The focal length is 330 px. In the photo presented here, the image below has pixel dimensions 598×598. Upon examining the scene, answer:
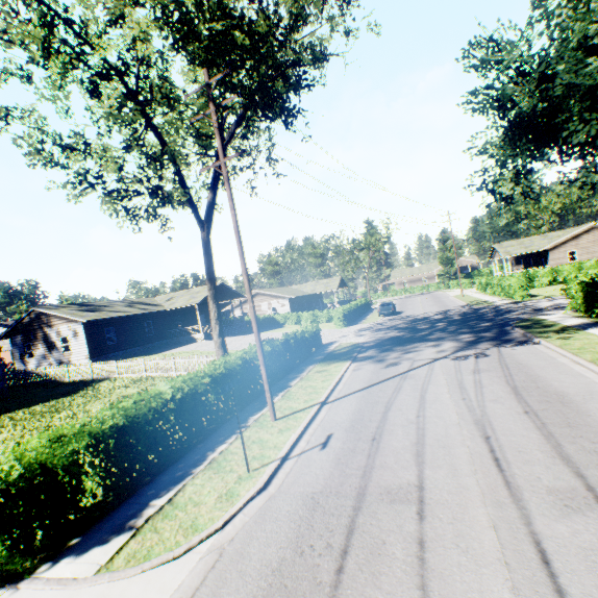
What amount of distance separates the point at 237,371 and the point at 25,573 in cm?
837

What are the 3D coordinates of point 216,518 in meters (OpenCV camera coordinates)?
(-1.65, 4.35, 6.37)

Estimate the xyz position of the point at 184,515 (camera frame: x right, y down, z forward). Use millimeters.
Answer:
(-2370, 4490, 6660)

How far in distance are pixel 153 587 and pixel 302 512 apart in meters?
2.70

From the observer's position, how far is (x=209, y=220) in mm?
17620

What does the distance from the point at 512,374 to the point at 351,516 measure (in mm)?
9027

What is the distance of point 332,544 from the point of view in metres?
5.29

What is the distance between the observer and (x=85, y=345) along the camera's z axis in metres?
29.0

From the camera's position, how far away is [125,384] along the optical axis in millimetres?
20149

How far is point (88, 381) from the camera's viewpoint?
73.7ft

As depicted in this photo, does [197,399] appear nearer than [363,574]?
No

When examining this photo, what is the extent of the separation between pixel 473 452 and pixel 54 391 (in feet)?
76.4

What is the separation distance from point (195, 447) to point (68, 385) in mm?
16093

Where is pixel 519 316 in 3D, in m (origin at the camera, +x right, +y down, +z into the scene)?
(15.10, 1.25, 23.23)

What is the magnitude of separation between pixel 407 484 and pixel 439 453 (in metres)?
1.40

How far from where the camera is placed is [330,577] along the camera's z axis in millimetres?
4657

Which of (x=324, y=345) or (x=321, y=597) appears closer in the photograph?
(x=321, y=597)

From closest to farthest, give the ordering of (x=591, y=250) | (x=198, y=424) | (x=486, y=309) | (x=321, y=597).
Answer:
(x=321, y=597), (x=198, y=424), (x=486, y=309), (x=591, y=250)

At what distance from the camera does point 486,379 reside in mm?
11856

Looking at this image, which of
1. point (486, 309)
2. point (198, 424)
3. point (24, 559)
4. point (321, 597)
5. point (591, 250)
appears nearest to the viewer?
point (321, 597)

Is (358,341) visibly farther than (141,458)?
Yes

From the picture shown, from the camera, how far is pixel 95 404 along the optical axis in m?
16.8

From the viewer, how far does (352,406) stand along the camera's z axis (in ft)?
37.9
